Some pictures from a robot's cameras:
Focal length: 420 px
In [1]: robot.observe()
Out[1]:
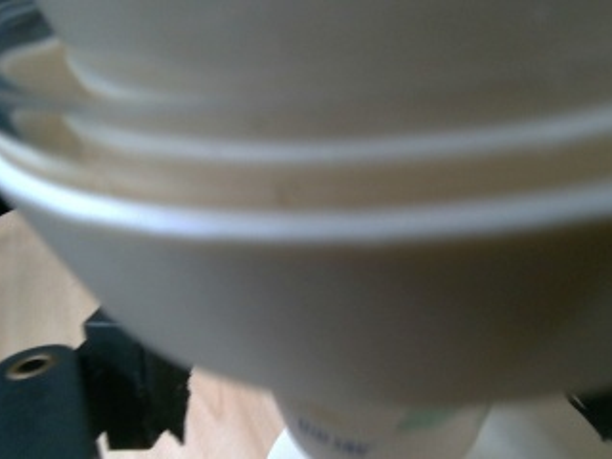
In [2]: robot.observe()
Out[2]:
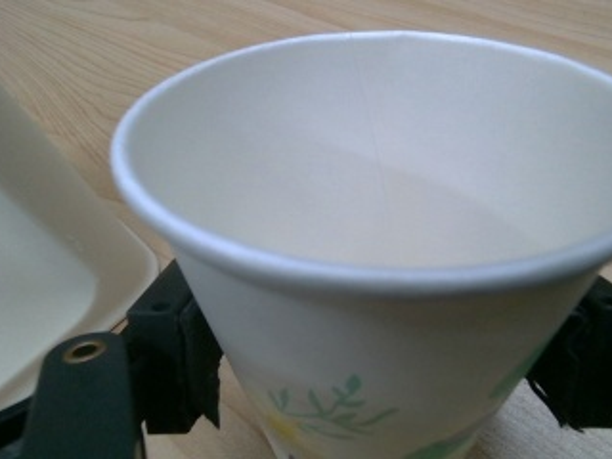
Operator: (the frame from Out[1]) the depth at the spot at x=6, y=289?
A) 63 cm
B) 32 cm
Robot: B) 32 cm
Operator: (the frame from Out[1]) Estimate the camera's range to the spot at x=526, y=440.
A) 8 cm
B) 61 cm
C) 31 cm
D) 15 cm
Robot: D) 15 cm
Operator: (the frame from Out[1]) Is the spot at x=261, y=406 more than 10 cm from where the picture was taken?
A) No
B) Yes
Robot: B) Yes
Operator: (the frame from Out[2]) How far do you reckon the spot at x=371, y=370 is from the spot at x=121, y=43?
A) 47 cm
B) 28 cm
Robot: B) 28 cm
